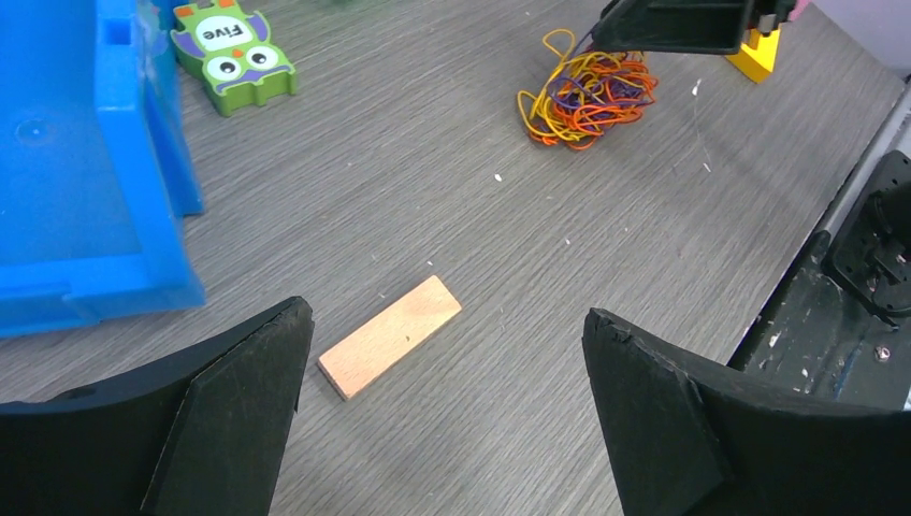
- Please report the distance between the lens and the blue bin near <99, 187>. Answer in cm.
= 23.4
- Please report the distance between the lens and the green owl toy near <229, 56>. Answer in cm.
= 26.7
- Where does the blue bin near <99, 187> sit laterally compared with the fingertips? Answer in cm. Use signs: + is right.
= -17.8
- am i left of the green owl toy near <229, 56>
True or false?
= False.
